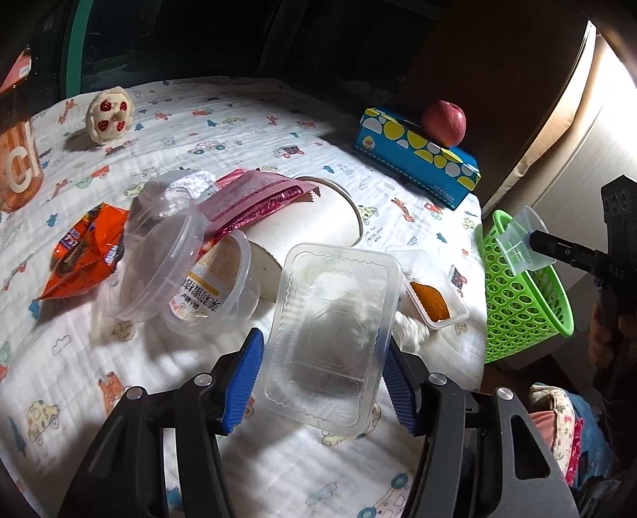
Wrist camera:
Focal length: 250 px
At which pixel can you see the pink wrapper, and how far away, in cm? If something is missing from the image, reply 'none'. x=254, y=199, 14.4 cm
Tell me how far it is between pixel x=406, y=200 and pixel x=356, y=341. In cm, please. Number only. 29.6
Estimate how far from the lens pixel x=498, y=339 is. In cm, please. Number only. 31.2
Locate the tipped paper cup and estimate the distance from the camera (cm). If something is missing from the image, reply 'none'. x=311, y=231, 15.5 cm
depth from camera for the labelled tub
In cm, please. Number only. If something is missing from the image, reply 'none'. 12.3
